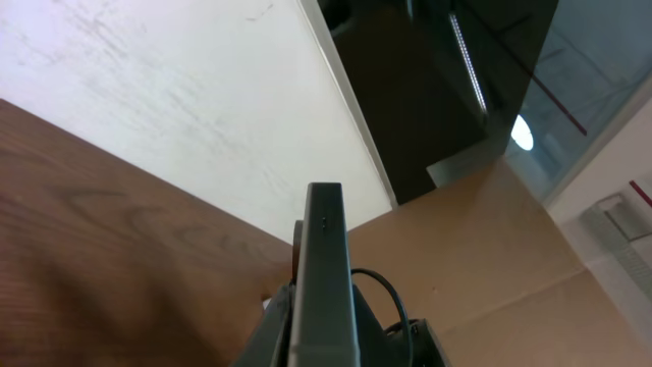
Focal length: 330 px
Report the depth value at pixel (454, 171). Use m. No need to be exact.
1.14m
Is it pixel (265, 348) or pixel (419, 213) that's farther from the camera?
Pixel (419, 213)
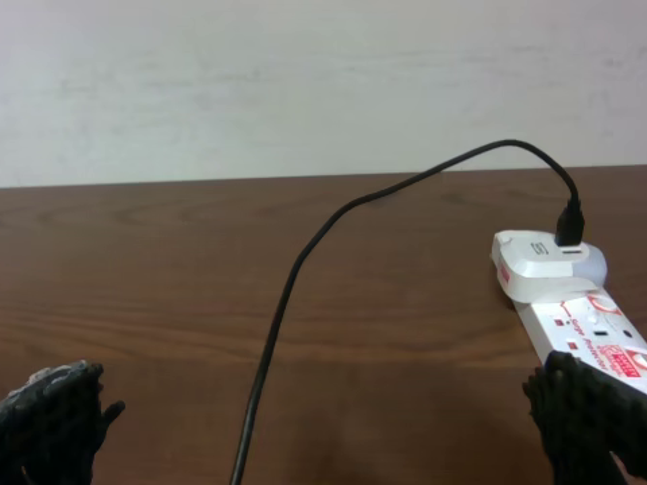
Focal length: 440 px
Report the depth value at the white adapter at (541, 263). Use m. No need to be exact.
0.32m
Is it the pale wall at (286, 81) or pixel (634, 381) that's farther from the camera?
The pale wall at (286, 81)
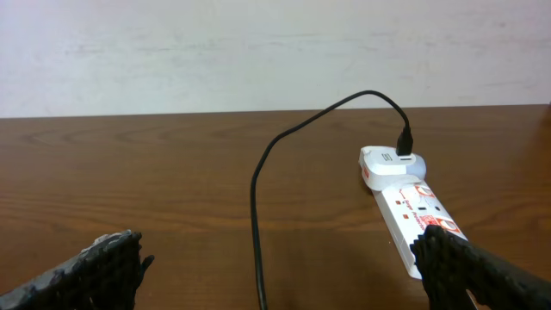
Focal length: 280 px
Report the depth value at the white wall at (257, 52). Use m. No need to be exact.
0.56m
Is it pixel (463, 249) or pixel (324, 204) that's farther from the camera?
Pixel (324, 204)
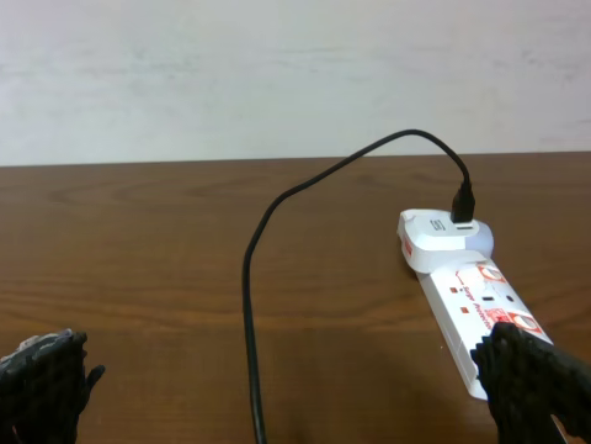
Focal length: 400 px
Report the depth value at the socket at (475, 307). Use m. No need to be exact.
0.30m
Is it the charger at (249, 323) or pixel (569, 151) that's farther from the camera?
Pixel (569, 151)
